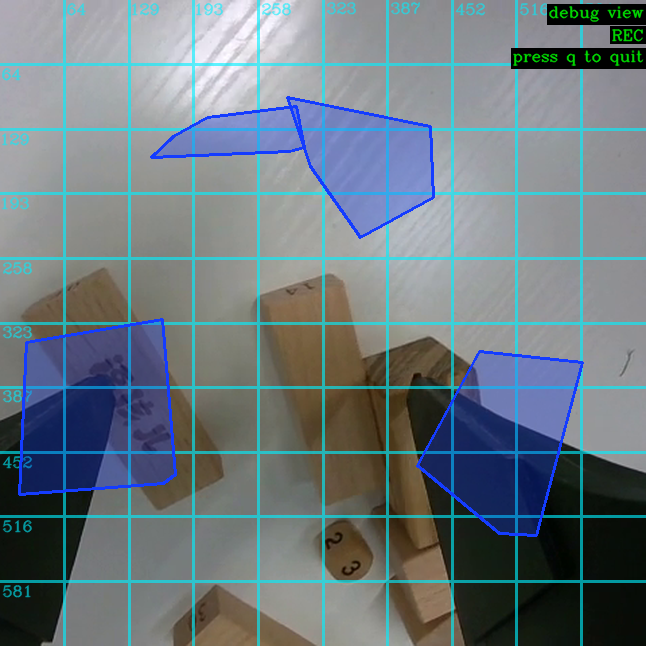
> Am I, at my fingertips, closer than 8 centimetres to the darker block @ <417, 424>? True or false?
True
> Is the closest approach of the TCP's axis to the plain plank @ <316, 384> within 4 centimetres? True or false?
True
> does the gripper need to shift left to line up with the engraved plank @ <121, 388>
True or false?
True
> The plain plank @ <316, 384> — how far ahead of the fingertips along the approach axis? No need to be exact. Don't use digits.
One centimetre
